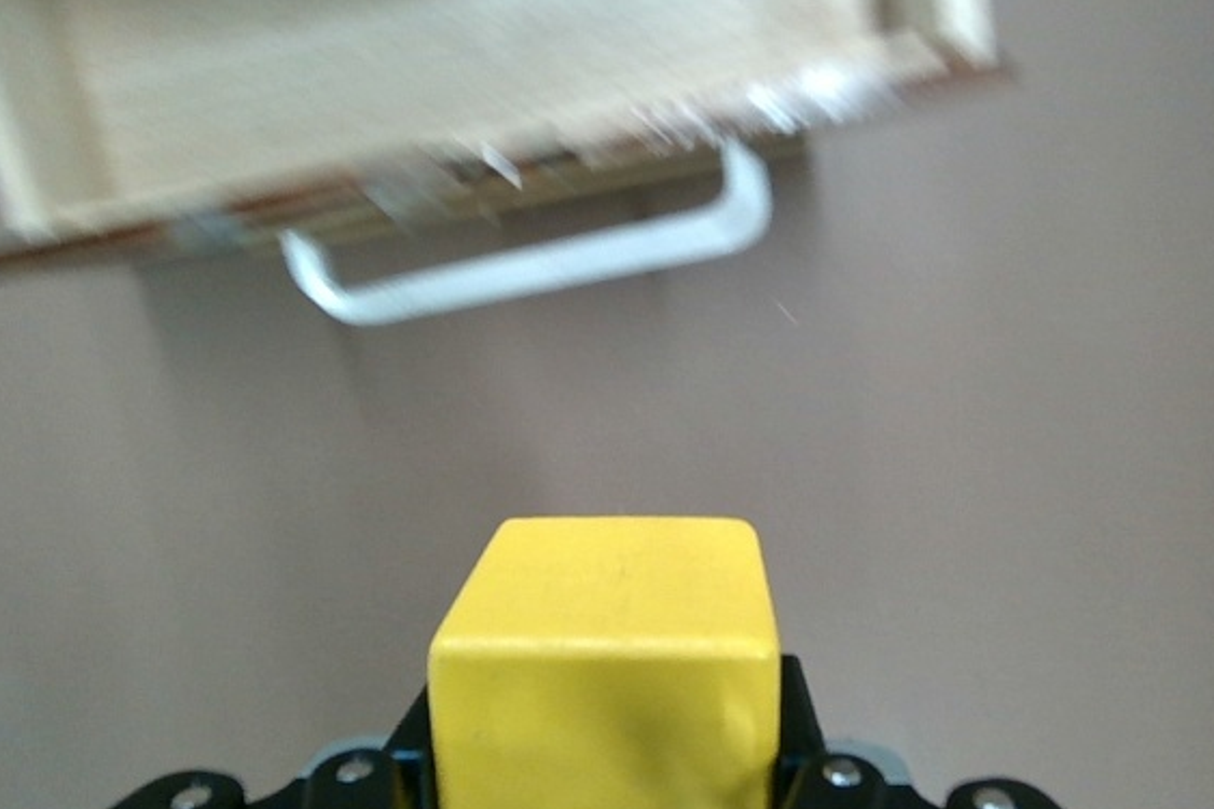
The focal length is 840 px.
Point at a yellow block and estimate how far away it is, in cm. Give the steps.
Pixel: (602, 661)
Edges: (432, 714), (777, 714)
Size in the image = 777 - 432 = 345 px
Real size ≈ 5.0 cm
Depth = focal length * real size / size in the image = 840 * 5.0 / 345 = 12.2 cm
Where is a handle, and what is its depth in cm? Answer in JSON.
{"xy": [716, 229], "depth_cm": 31.4}
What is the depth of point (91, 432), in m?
0.442
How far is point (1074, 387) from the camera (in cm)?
47.7
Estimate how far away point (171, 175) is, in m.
0.312
